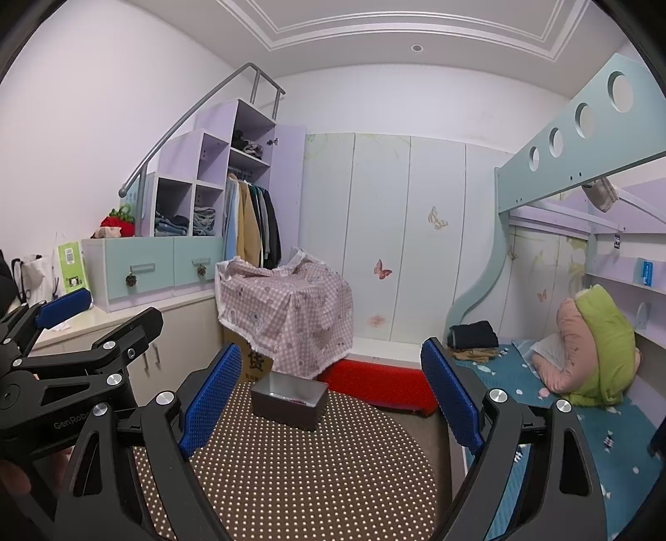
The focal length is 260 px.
1. From where the camera is, is the point at (510, 203) the more distant one compared to the point at (266, 101)? Answer yes or no.
no
2. Please tell me whether the point at (112, 290) or the point at (307, 103) is farther from the camera.
the point at (307, 103)
3. What's the depth of the point at (365, 123) in this frame, in cm?
about 168 centimeters
